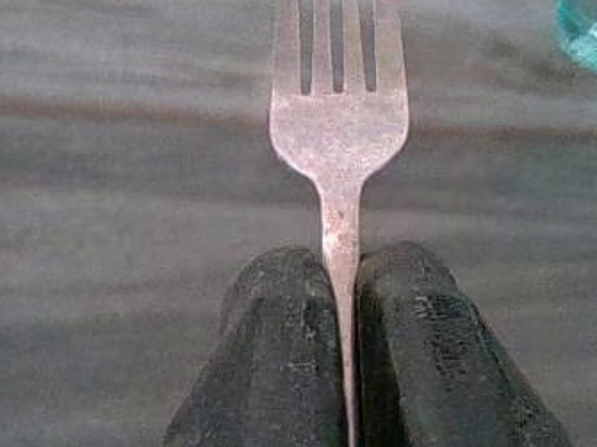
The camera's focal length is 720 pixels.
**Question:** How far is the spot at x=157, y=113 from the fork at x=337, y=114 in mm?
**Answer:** 107

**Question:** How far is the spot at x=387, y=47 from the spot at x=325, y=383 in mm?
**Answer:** 83

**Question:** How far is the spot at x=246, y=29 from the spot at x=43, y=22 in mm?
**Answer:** 73

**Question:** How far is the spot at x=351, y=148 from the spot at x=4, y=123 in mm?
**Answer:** 121

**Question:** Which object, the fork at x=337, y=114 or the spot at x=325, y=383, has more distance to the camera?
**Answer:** fork at x=337, y=114

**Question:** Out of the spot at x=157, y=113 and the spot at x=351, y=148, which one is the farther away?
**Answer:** spot at x=157, y=113

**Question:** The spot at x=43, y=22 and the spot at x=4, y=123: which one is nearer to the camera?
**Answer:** spot at x=4, y=123

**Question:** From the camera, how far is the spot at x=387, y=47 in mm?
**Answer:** 134

